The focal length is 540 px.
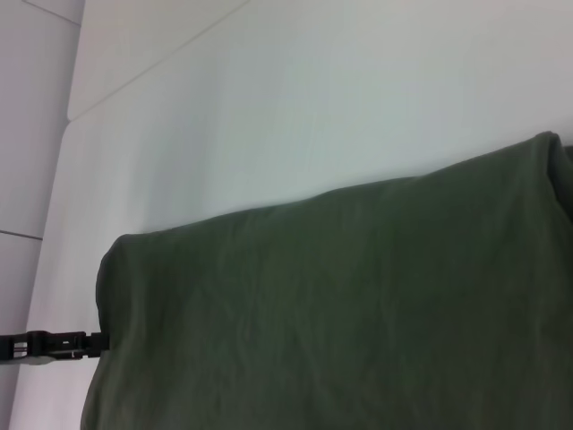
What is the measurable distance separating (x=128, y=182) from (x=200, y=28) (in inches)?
8.22

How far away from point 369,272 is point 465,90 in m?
0.126

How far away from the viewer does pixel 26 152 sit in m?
0.927

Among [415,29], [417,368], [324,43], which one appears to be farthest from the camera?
[324,43]

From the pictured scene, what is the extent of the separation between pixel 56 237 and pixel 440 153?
2.288 ft

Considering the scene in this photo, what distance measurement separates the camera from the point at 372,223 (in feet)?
1.150

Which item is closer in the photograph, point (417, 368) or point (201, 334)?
point (417, 368)

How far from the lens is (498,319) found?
27.5cm

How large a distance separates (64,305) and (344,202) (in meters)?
0.549

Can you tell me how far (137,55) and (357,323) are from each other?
56.2cm

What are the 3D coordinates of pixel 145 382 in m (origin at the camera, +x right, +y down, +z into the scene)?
(-0.140, 0.159, 0.523)

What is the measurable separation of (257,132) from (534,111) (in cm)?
25.2

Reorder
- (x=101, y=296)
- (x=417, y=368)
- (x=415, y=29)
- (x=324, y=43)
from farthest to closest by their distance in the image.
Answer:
(x=101, y=296)
(x=324, y=43)
(x=415, y=29)
(x=417, y=368)

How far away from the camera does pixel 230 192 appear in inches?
19.60

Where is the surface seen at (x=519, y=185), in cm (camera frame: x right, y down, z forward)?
(11.7, -1.6, 28.1)

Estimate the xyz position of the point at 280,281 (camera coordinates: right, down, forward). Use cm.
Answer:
(-0.9, 5.0, 41.1)

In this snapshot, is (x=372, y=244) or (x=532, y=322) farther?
(x=372, y=244)

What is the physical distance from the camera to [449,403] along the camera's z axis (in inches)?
11.23

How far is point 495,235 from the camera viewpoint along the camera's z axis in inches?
11.23

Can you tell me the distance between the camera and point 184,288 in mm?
512

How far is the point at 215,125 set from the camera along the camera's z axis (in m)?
0.546

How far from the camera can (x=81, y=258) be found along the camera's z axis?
2.488 ft

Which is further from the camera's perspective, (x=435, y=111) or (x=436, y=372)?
(x=435, y=111)
